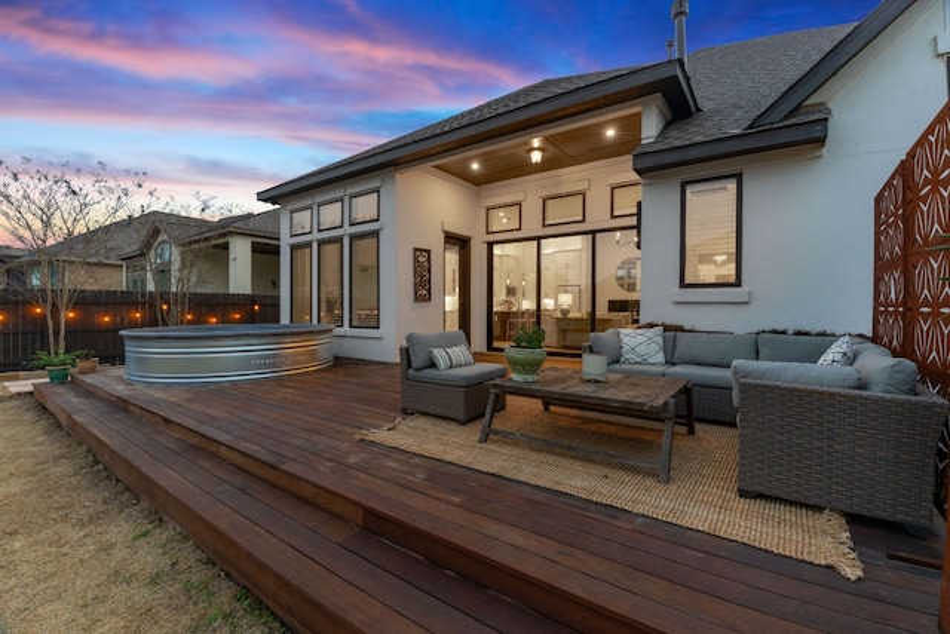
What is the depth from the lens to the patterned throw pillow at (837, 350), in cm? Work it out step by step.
Edge pixels: (816, 362), (852, 362)
Physical size across the view: about 27.3 cm
Size in pixels = 852 - 816 = 36 px
Focal length: about 400 px
Distance = focal length * physical size / size in pixels = 400 * 27.3 / 36 = 303.3 cm
